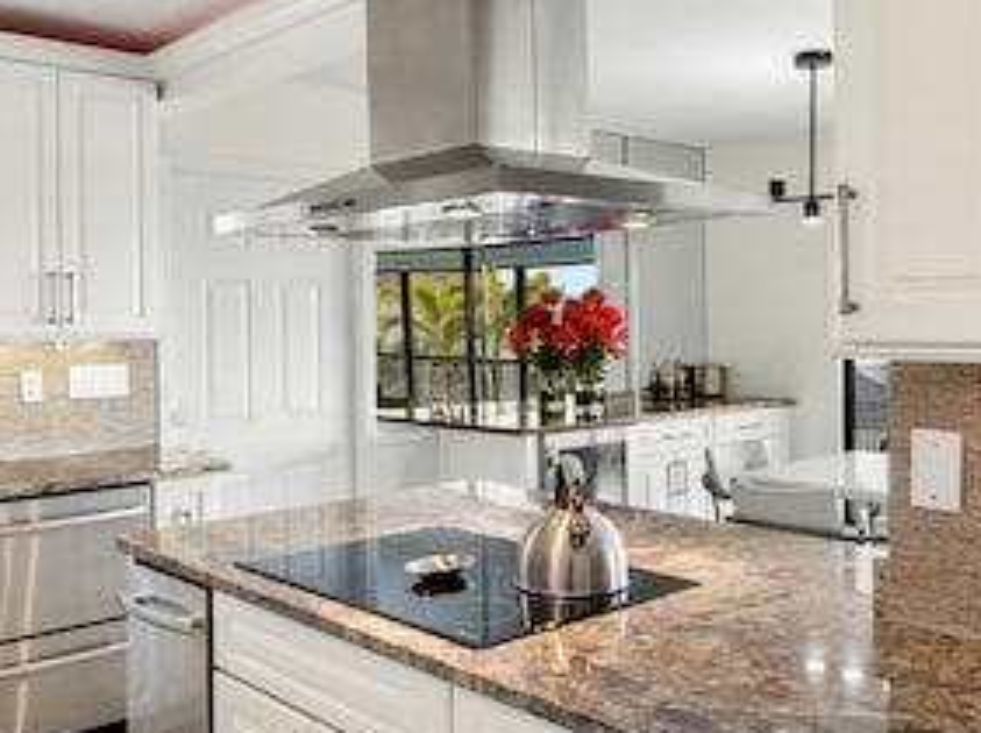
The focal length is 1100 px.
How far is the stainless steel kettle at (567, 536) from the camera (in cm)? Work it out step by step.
Opposite edges: (572, 453), (572, 602)
Physical size ≈ 28.6 cm
Apparent size = 602 − 453 = 149 px
Depth = focal length × physical size ÷ apparent size = 1100 × 28.6 ÷ 149 = 211.1 cm
